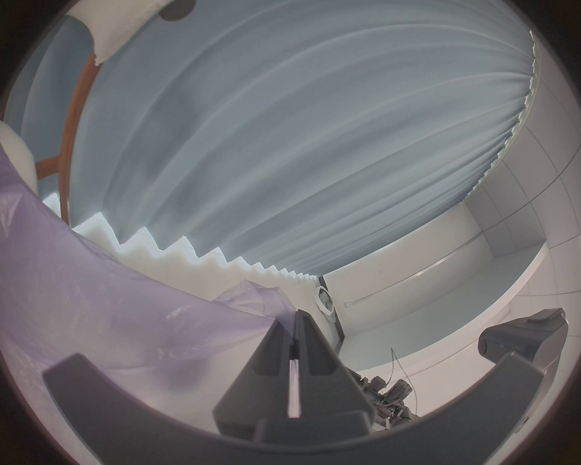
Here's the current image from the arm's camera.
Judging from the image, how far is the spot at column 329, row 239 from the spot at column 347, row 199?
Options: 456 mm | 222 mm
456 mm
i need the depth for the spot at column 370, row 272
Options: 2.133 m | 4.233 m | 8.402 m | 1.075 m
2.133 m
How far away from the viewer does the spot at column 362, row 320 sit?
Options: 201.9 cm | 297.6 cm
201.9 cm
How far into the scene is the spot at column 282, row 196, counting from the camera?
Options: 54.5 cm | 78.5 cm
54.5 cm
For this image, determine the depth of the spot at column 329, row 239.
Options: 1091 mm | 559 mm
1091 mm
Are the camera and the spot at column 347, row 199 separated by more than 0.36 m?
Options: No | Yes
Yes
